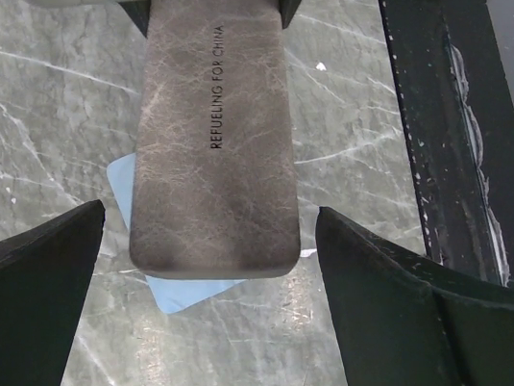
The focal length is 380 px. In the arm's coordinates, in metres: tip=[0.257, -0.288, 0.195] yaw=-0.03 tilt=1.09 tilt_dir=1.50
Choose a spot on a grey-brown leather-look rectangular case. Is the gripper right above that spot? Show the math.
Grey-brown leather-look rectangular case: at (215, 194)
Where the gripper would land: (208, 213)
Offset right in the picture ≈ 0.003 m
Offset up in the picture ≈ 0.007 m
Picture right, in the arm's axes = (cos(yaw), sin(yaw)) = (cos(-0.03), sin(-0.03)) = (1.000, -0.030)
Picture up, in the arm's axes = (-sin(yaw), cos(yaw)) = (0.030, 1.000)
Move = offset right * picture right + offset up * picture up = 0.003 * (1.000, -0.030) + 0.007 * (0.030, 1.000) = (0.003, 0.007) m
Goal = tip + move = (0.257, -0.288) + (0.003, 0.007) = (0.260, -0.281) m
Length of the move = sqrt(0.003^2 + 0.007^2) = 0.008 m
Lined up (within 0.02 m)? 0.008 < 0.02, so yes
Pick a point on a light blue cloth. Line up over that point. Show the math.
Light blue cloth: at (174, 295)
Where the gripper would land: (208, 213)
Offset right in the picture ≈ -0.024 m
Offset up in the picture ≈ -0.054 m
Picture right, in the arm's axes = (cos(yaw), sin(yaw)) = (cos(-0.03), sin(-0.03)) = (1.000, -0.030)
Picture up, in the arm's axes = (-sin(yaw), cos(yaw)) = (0.030, 1.000)
Move = offset right * picture right + offset up * picture up = -0.024 * (1.000, -0.030) + (-0.054) * (0.030, 1.000) = (-0.026, -0.053) m
Goal = tip + move = (0.257, -0.288) + (-0.026, -0.053) = (0.231, -0.341) m
Length of the move = sqrt((-0.026)^2 + (-0.053)^2) = 0.059 m
Lined up to begin with (within 0.02 m)? 0.059 >= 0.02, so no
